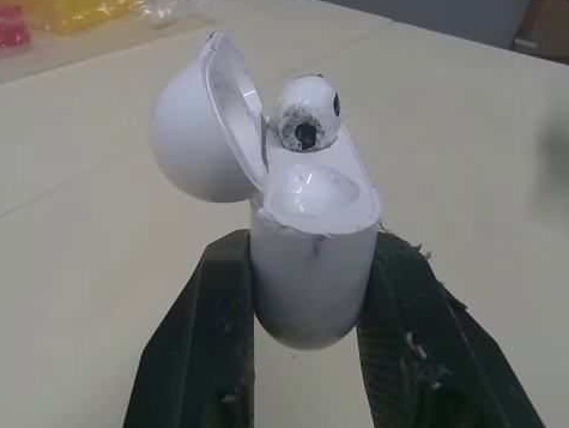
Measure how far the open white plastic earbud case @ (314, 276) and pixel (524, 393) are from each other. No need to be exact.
32 mm.
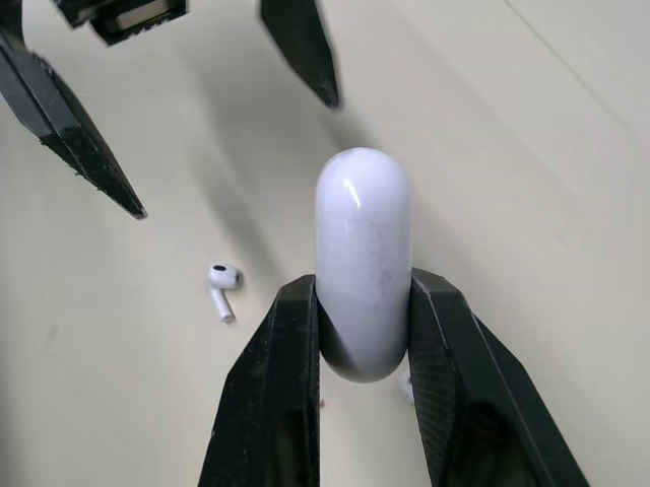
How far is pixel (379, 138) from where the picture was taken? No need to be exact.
235 mm.
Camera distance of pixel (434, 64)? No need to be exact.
251 mm.
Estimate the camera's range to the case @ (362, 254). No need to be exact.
77 mm.
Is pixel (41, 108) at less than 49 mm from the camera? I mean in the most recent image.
Nope.
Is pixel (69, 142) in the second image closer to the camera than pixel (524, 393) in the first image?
Nope.
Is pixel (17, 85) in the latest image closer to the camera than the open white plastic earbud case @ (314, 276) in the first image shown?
Nope.
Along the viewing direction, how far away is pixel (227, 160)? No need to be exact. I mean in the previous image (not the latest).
66 mm.
